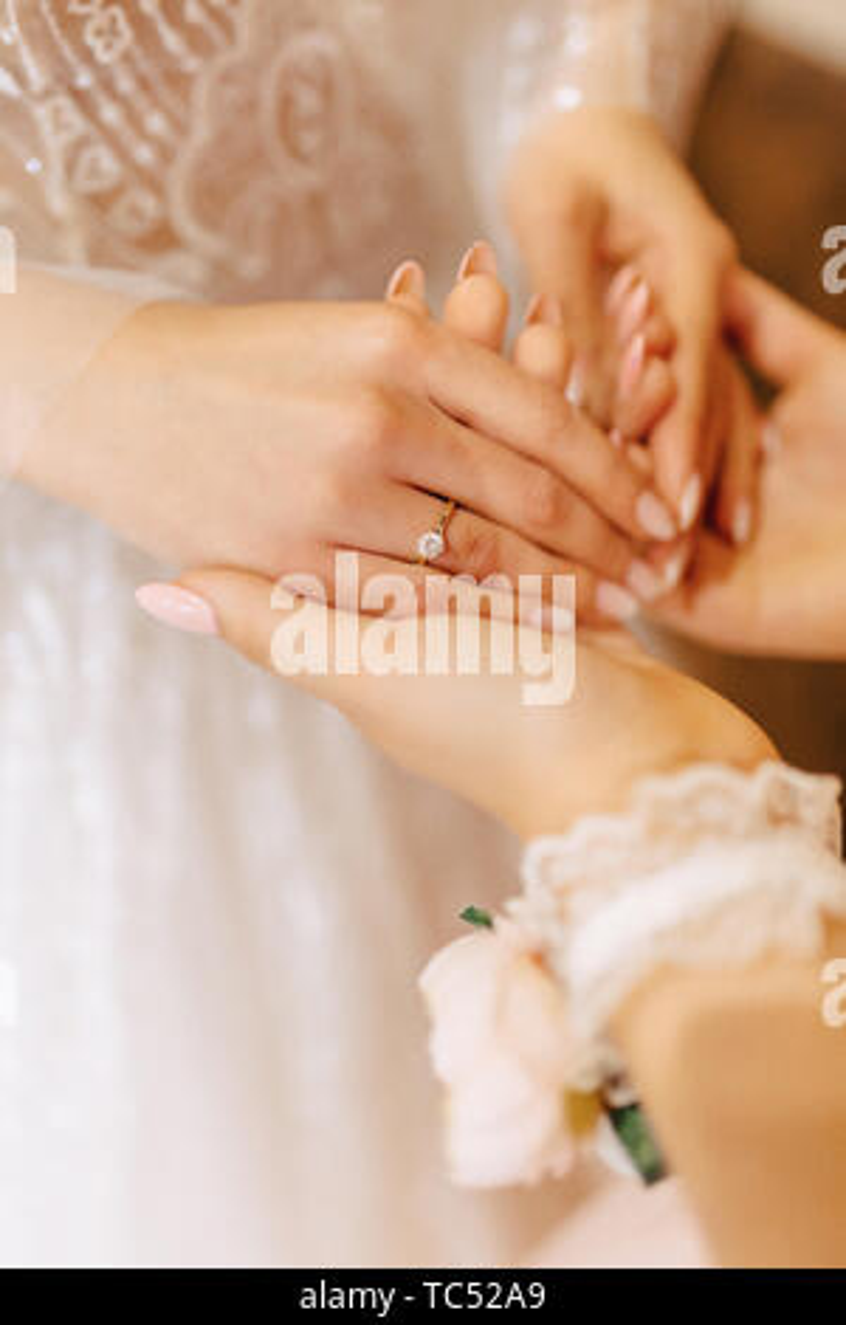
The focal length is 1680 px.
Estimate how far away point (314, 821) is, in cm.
55.1
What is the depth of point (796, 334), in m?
0.589
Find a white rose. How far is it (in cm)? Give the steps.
Position in the image: (500, 1058)
Endpoints: (483, 931), (514, 1182)
Size in the image = √((514 - 483)² + (1182 - 931)²) = 253 px
True size ≈ 6.0 cm
Depth = focal length × true size / size in the image = 1680 × 6.0 / 253 = 39.8 cm
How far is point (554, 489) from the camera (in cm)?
48.8
